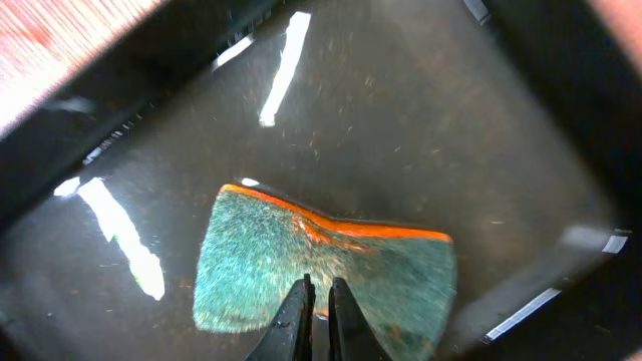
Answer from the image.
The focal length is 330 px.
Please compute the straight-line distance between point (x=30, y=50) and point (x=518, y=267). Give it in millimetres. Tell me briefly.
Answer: Going straight from point (x=30, y=50) to point (x=518, y=267) covers 241 millimetres.
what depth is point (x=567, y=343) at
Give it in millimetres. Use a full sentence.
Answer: Seen from the camera, point (x=567, y=343) lies at a depth of 124 millimetres.
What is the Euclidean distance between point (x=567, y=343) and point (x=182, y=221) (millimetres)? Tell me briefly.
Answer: From point (x=567, y=343) to point (x=182, y=221) it is 166 millimetres.
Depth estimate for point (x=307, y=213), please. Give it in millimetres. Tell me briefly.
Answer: The camera is separated from point (x=307, y=213) by 144 millimetres.
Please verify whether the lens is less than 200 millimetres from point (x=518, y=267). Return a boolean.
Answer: True
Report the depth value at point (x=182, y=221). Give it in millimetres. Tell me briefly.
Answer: The distance from the camera to point (x=182, y=221) is 148 millimetres.
